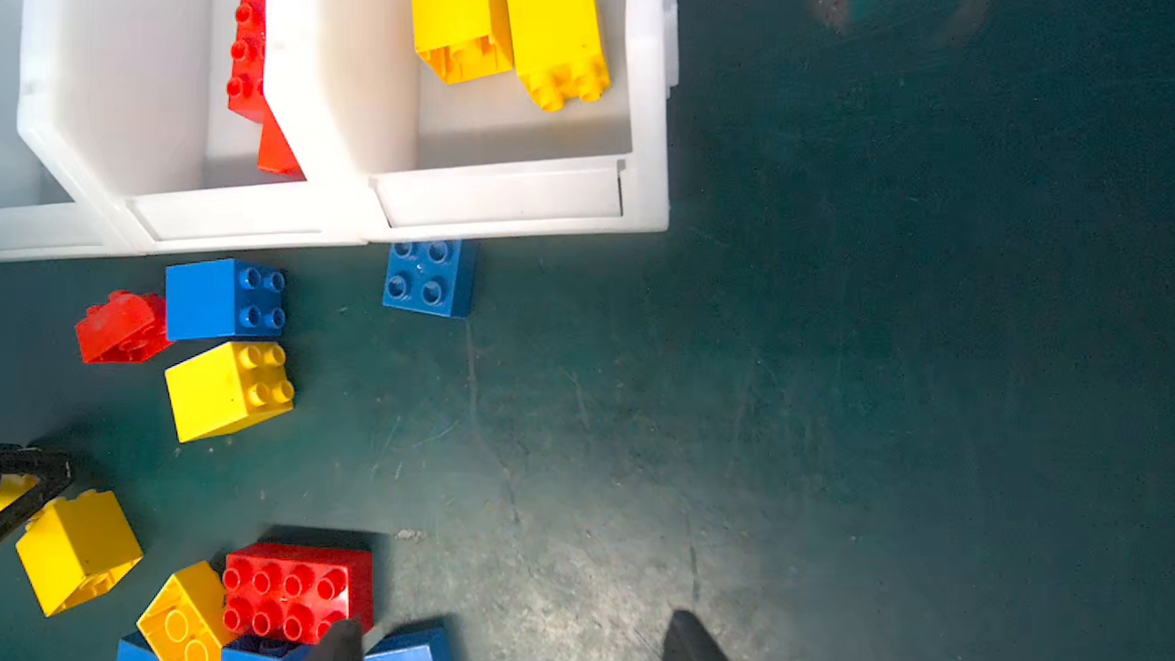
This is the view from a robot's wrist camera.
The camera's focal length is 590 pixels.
Question: What is the distance between the small blue square brick at (223, 294) and the yellow brick at (228, 386), measured point to point?
Answer: 1.5 inches.

Question: How much jaw opening does the small blue square brick at (223, 294) require?
Answer: 1.3 inches.

Question: What's the distance to the yellow block at (464, 45) from the camera position?
Answer: 9.3 inches.

